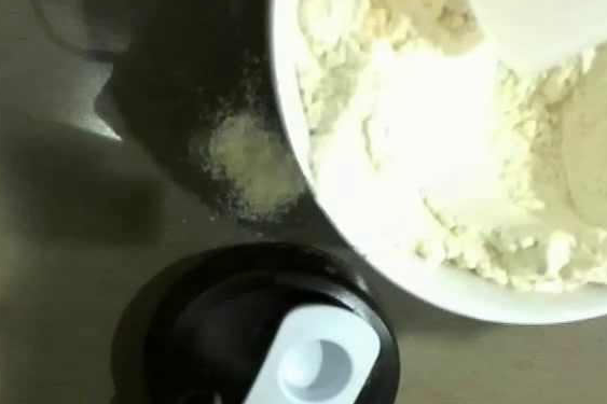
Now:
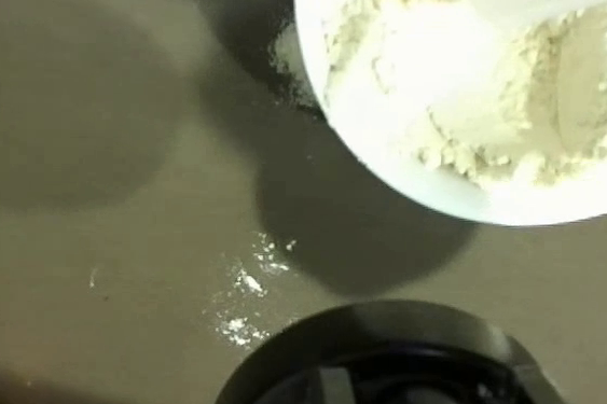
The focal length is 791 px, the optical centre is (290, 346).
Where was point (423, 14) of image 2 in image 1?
[419, 63]
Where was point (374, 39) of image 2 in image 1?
[366, 90]
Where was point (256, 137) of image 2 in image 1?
[183, 267]
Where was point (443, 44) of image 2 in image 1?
[438, 107]
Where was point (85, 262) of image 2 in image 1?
out of view
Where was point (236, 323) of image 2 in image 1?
out of view
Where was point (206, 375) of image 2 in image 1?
out of view
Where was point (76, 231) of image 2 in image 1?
out of view
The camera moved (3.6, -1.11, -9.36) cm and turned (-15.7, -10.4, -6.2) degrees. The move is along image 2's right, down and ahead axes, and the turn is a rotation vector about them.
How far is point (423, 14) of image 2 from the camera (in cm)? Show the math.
Same point in image 1: (419, 63)
Lens distortion: small
With the camera's turn undone = (419, 63) rotated by (15.7, 10.4, 6.2) degrees = (658, -213)
Parallax in x = 658 − 423 = 235 px
Pixels from centre = 658 − 290 = 368 px
Depth = (focal length × move right − pixels from centre × move ahead) / parallax = (791 × 3.6 − 368 × (-9.36)) / 235 = (2847.6 − (-3444.48)) / 235 = 6292.08 / 235 = 26.8 cm
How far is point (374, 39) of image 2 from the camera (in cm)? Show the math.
Same point in image 1: (366, 90)
Lens distortion: small
With the camera's turn undone = (366, 90) rotated by (15.7, 10.4, 6.2) degrees = (584, -177)
Parallax in y = -177 − 39 = -216 px
Pixels from centre = -177 − 346 = -523 px
Depth = (focal length × move down − pixels from centre × move ahead) / parallax = (791 × (-1.11) − (-523) × (-9.36)) / (-216) = (-878.01 − 4895.28) / (-216) = -5773.29 / (-216) = 26.7 cm
